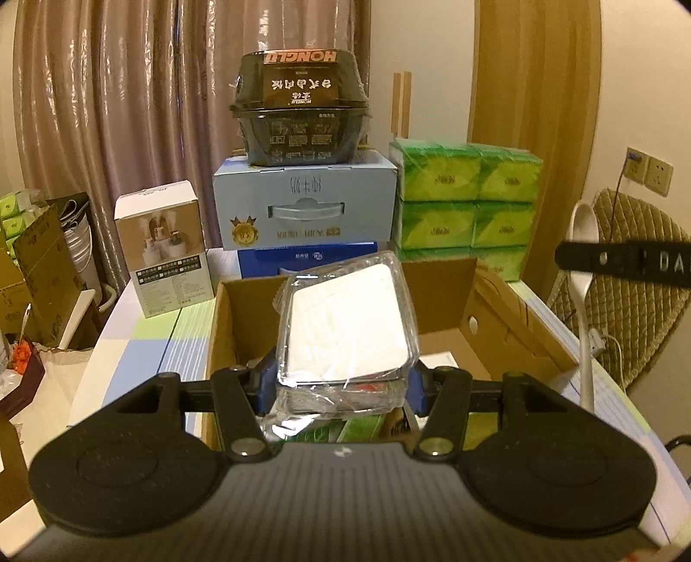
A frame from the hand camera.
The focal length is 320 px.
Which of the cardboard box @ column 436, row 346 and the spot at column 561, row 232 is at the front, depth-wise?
It looks like the cardboard box @ column 436, row 346 is nearer.
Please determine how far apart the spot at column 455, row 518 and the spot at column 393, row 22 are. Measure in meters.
About 0.99 m, straight-line.
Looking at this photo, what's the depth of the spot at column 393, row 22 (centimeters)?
Roughly 68 cm.
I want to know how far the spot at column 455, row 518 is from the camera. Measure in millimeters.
Looks like 40 mm.
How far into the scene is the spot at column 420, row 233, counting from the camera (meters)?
Depth: 0.51 m.
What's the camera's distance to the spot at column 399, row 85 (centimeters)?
The depth is 71 cm.
